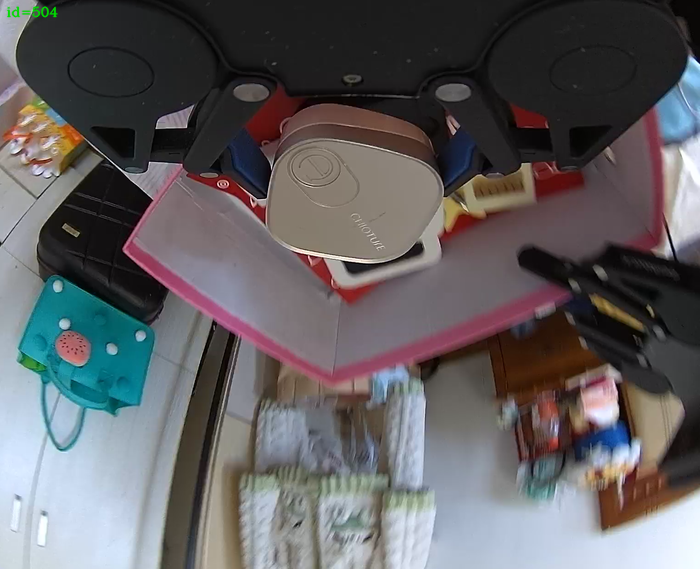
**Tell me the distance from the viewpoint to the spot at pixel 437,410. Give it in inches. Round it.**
Approximately 57 inches

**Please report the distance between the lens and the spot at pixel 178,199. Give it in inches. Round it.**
Approximately 9 inches

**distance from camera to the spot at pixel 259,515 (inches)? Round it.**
Approximately 31 inches

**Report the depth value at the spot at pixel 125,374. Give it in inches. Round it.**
Approximately 23 inches

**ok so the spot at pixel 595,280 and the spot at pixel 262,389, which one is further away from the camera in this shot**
The spot at pixel 262,389

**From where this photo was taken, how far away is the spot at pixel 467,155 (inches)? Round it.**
Approximately 4 inches

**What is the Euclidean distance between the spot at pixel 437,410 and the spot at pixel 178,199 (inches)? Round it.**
Approximately 59 inches

